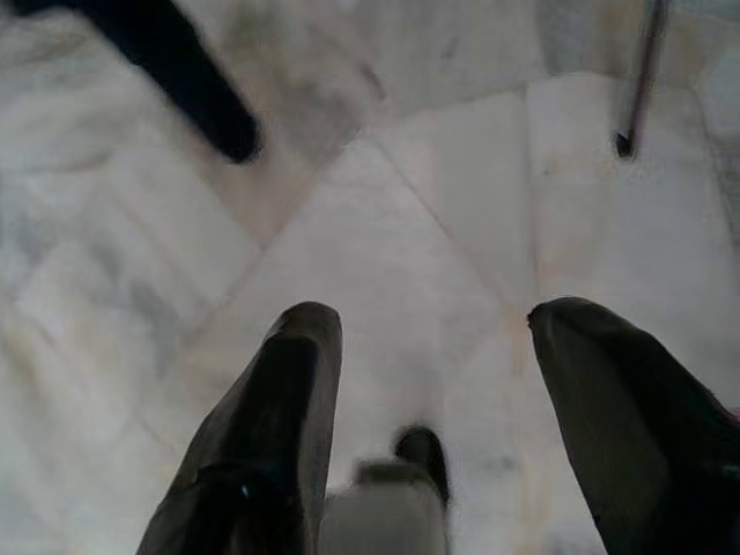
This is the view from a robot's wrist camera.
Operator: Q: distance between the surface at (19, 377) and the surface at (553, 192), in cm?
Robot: 81.6 cm
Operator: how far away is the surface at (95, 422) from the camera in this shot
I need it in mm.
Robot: 659 mm
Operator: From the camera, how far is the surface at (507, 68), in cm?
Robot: 68.2 cm
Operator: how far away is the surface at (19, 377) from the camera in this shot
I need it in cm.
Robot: 68.5 cm
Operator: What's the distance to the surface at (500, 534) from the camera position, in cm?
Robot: 57.1 cm
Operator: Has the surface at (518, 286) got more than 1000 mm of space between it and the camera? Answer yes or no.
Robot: No
